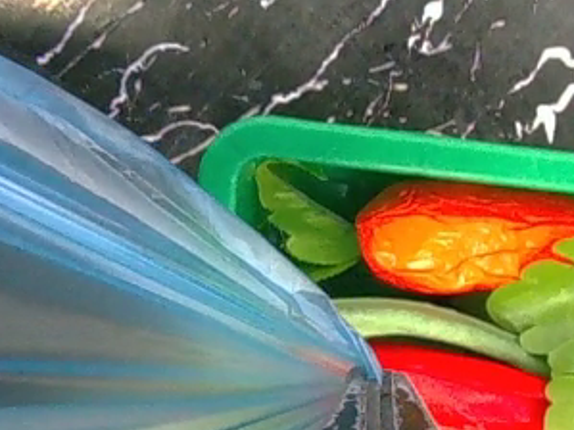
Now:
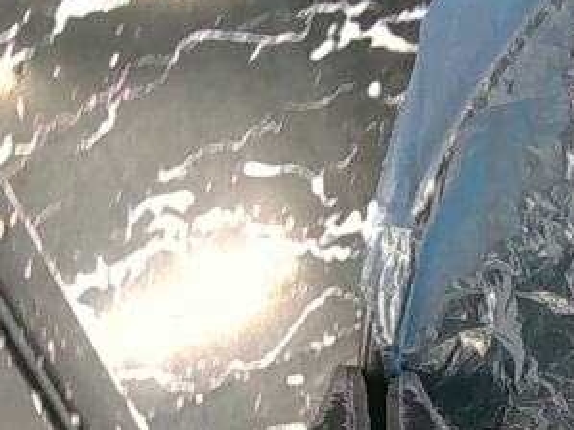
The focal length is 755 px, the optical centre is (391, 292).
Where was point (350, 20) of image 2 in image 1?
out of view
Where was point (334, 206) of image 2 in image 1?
out of view
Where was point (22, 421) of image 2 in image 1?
out of view
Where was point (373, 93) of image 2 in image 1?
out of view
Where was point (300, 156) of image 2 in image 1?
out of view
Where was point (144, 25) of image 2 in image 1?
out of view
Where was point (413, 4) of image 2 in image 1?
out of view
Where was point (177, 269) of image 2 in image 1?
out of view
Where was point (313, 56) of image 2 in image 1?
out of view
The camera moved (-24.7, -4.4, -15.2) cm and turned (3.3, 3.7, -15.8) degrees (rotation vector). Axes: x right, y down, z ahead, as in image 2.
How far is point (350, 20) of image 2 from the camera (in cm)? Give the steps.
Same point in image 1: out of view, so can't triangulate
Estimated depth ≈ 38.5 cm
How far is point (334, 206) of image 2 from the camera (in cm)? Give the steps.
Same point in image 1: out of view, so can't triangulate
Estimated depth ≈ 40.4 cm
